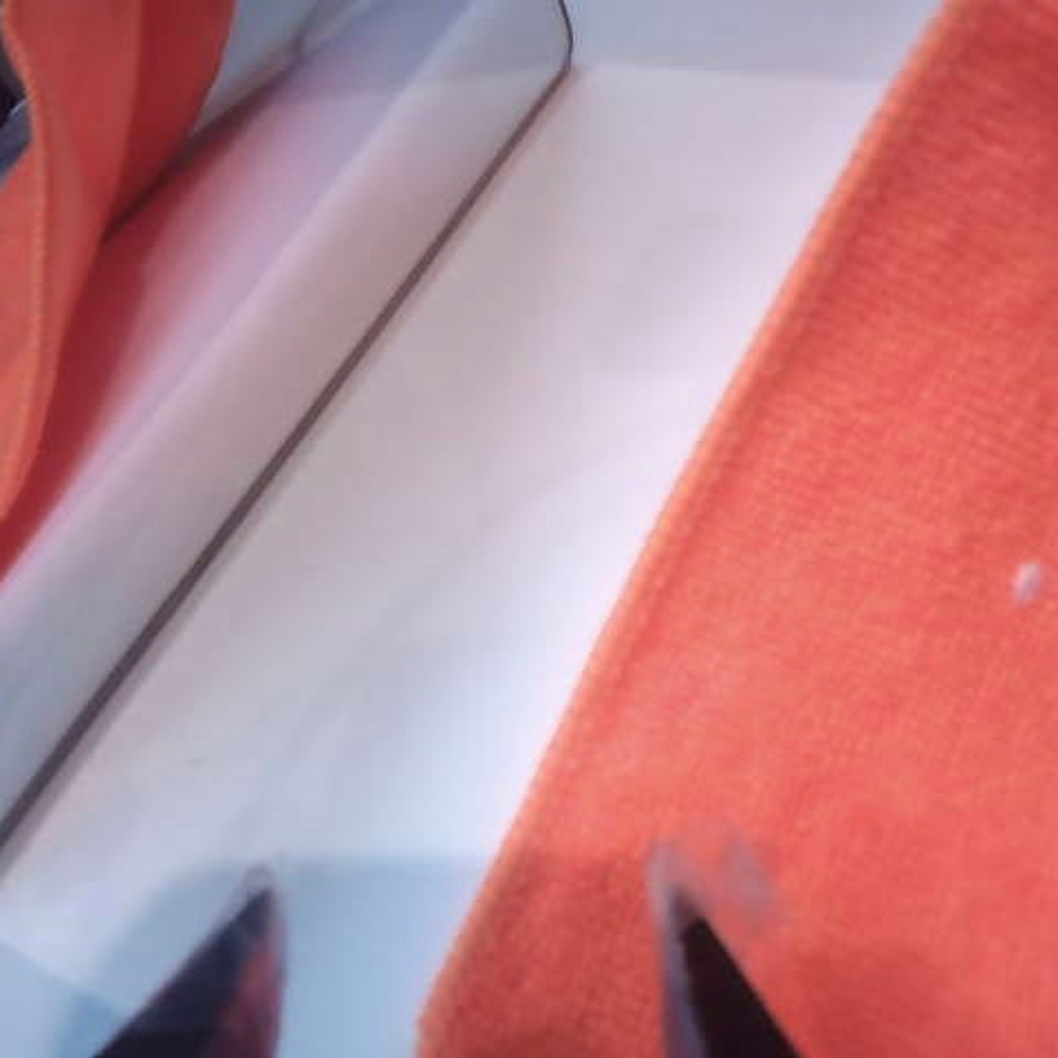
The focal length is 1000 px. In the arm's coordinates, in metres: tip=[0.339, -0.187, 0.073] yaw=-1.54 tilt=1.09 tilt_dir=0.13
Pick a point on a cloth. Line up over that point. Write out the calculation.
Cloth: at (926, 649)
Going straight down, the gripper lands at: (538, 994)
Gap right in the picture ~ 0.053 m
Gap up in the picture ~ 0.043 m
Picture right, in the arm's axes = (cos(yaw), sin(yaw)) = (cos(-1.54), sin(-1.54)) = (0.031, -1.000)
Picture up, in the arm's axes = (-sin(yaw), cos(yaw)) = (1.000, 0.031)
Move = gap right * picture right + gap up * picture up = 0.053 * (0.031, -1.000) + 0.043 * (1.000, 0.031) = (0.045, -0.052) m
Target = tip + move = (0.339, -0.187) + (0.045, -0.052) = (0.384, -0.239) m
Length of the move = sqrt(0.045**2 + (-0.052)**2) = 0.069 m
Lined up before moving (within 0.02 m)? 0.069 >= 0.02, so no
